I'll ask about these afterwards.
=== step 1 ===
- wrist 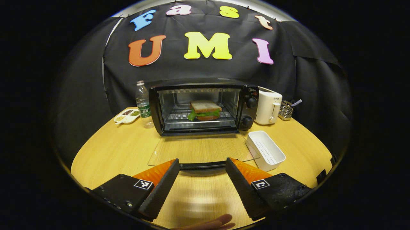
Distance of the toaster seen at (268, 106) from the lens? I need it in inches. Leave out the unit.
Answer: 13.4
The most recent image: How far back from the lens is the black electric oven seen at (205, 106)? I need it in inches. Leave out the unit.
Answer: 14.1
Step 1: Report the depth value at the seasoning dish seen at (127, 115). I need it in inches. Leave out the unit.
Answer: 17.0
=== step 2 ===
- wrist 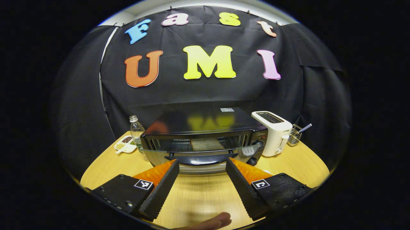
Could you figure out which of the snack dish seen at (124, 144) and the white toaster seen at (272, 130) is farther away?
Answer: snack dish
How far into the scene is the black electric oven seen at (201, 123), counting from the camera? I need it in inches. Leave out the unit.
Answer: 10.5
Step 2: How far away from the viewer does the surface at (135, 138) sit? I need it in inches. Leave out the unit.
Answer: 11.5
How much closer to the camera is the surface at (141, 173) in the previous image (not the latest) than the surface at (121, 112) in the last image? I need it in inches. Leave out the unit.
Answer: 20.4
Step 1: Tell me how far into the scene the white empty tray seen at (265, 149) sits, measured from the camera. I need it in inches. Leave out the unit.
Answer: 10.1
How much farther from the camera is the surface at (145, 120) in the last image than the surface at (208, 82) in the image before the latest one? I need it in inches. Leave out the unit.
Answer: 15.0
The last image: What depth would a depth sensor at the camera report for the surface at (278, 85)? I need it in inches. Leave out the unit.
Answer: 22.4
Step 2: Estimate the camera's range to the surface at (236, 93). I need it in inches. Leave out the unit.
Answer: 24.2
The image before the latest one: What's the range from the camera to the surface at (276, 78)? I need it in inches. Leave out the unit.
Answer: 24.2
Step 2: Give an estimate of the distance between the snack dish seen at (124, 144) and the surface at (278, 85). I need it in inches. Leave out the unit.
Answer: 41.7
